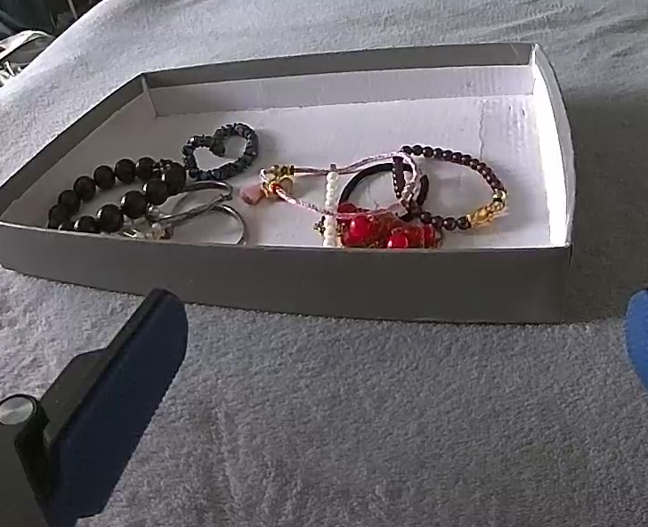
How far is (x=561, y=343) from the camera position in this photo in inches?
7.12

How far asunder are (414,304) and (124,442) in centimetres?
13.0

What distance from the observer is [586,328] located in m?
0.18

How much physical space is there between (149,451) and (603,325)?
0.17 metres

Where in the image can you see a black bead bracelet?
(115, 192)

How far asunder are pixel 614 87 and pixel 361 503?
0.30 metres

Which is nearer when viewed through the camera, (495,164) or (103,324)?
(103,324)

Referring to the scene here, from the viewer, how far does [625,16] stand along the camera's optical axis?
415mm

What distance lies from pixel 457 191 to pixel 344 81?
0.432 ft

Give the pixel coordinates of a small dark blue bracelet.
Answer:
(222,150)

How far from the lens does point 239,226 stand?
10.73 inches

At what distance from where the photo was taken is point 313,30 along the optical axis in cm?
51.7

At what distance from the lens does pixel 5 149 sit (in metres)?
0.41

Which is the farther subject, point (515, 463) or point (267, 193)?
point (267, 193)

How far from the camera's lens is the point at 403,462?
16.2 cm

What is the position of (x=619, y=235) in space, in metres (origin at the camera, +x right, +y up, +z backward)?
(0.126, 0.008, -0.212)

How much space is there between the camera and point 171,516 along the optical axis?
0.16m

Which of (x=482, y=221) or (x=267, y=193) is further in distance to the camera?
(x=267, y=193)

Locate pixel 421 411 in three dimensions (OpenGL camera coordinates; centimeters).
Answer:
(3.0, -5.0, -17.5)

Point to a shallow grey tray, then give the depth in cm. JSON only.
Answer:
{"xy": [274, 287], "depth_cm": 21.0}
